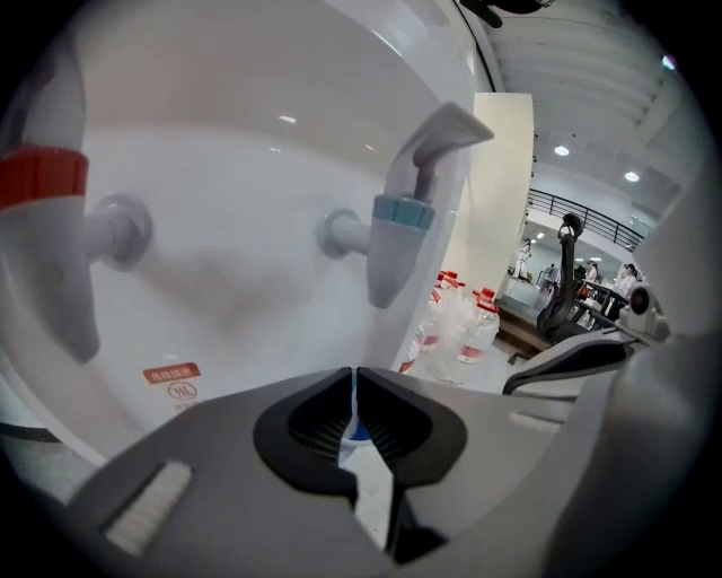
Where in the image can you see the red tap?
(51, 225)

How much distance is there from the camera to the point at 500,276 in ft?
2.722

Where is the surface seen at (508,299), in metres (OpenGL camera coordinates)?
(1.851, -0.162, -1.696)

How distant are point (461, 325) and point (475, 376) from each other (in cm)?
45.3

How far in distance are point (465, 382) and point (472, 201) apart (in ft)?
3.634

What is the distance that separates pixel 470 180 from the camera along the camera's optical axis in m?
0.866

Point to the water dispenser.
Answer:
[225,169]

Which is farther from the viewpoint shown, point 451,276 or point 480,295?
point 451,276

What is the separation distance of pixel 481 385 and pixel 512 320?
1128 mm

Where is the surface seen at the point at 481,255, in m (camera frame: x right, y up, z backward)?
(0.754, 0.190, -0.902)

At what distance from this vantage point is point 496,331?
0.673 m

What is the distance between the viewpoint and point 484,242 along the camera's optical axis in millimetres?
877

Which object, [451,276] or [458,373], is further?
[451,276]

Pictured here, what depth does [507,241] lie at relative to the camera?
777 mm

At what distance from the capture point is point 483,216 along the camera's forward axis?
2.811 ft

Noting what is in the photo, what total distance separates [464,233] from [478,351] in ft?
2.358

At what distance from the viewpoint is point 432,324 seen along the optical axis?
760mm

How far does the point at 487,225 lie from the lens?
0.847m
